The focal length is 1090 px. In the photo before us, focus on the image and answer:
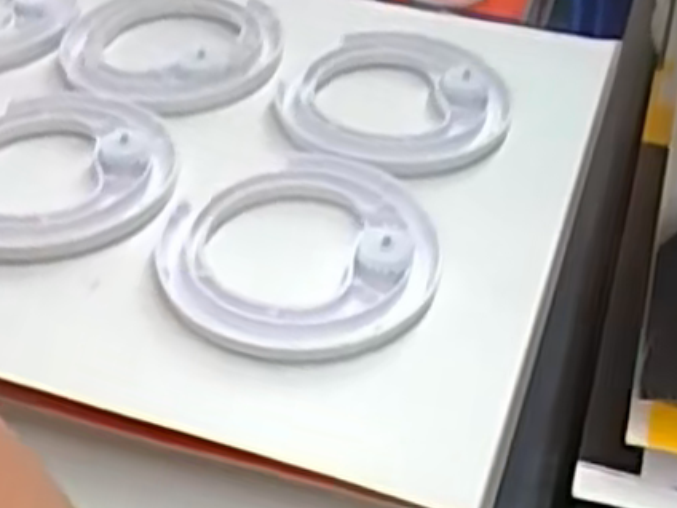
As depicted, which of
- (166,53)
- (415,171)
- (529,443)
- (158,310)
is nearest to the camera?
(529,443)

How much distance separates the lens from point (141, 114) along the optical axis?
599 millimetres

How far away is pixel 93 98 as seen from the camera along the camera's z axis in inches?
24.24

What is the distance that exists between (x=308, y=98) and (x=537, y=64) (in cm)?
14.9

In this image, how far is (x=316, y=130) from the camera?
1.921ft

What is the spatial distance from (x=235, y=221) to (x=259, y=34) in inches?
6.87

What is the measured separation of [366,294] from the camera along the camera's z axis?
0.499 meters

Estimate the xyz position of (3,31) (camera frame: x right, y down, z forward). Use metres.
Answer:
(-0.209, -0.139, 0.680)

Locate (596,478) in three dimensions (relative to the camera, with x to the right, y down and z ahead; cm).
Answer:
(6.4, 5.5, 27.2)

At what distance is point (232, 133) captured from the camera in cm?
59.2

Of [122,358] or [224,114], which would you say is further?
[224,114]

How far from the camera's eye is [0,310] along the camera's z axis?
1.767 feet

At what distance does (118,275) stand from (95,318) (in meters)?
0.027

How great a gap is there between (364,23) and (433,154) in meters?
0.136

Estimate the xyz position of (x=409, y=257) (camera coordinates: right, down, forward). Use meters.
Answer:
(0.033, 0.002, 0.513)

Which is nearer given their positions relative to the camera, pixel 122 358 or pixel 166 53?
pixel 122 358

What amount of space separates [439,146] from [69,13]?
255mm

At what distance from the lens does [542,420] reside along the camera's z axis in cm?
30.2

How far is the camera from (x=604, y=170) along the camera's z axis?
0.407 meters

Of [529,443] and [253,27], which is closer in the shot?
[529,443]

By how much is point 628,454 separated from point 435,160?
32.4 cm

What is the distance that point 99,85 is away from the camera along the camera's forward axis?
62.4 centimetres

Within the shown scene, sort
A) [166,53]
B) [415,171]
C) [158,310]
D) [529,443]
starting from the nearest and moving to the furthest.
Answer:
1. [529,443]
2. [158,310]
3. [415,171]
4. [166,53]
